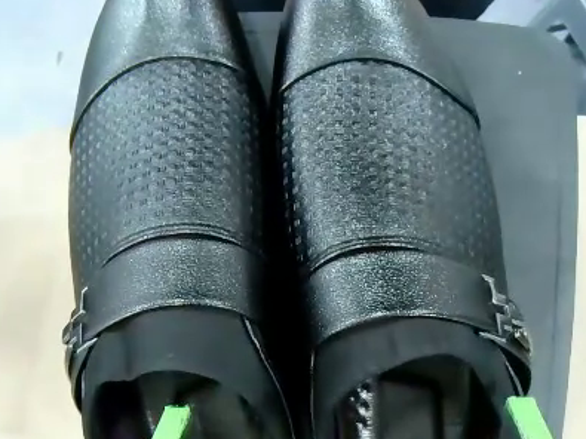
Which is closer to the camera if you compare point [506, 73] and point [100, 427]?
point [100, 427]

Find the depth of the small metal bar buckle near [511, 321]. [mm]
155

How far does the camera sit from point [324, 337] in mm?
146

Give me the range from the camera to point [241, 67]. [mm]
199

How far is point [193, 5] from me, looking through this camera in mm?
201

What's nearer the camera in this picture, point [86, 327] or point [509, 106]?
point [86, 327]

